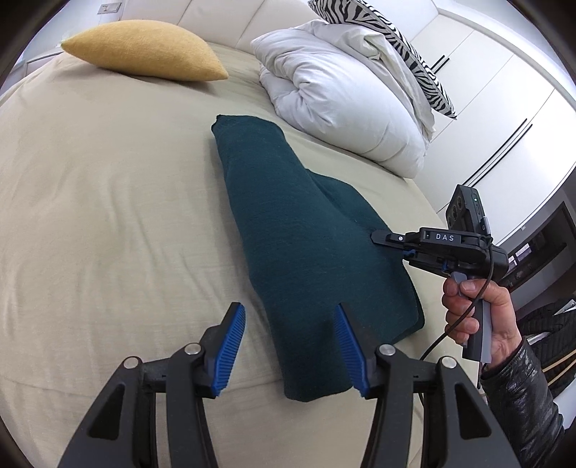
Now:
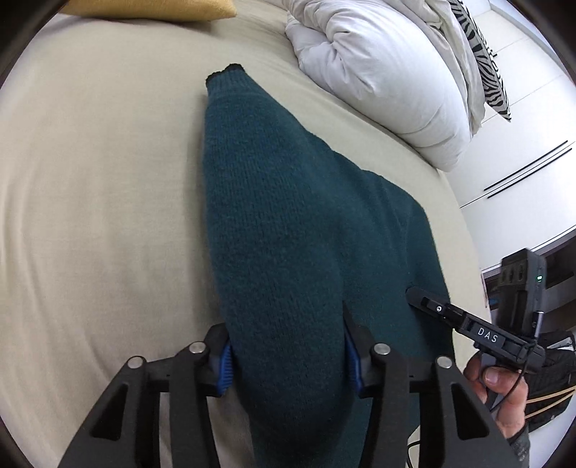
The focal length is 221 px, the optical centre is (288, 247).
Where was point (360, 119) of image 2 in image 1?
[326, 147]
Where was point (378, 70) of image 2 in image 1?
[333, 107]
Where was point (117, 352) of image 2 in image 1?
[203, 256]
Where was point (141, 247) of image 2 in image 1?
[214, 211]
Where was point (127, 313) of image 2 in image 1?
[209, 238]
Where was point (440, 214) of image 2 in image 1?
[407, 211]
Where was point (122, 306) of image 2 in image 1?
[207, 235]
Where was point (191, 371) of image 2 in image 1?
on the gripper
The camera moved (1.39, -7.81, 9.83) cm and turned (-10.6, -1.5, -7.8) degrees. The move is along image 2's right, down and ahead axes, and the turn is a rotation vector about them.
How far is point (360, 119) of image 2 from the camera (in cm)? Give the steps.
Match in image 1: (326, 147)
Lens distortion: too large to triangulate
Depth by eye ≈ 31.1 cm
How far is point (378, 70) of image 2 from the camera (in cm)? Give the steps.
Match in image 1: (333, 107)
Lens distortion: too large to triangulate
Depth by eye ≈ 22.7 cm
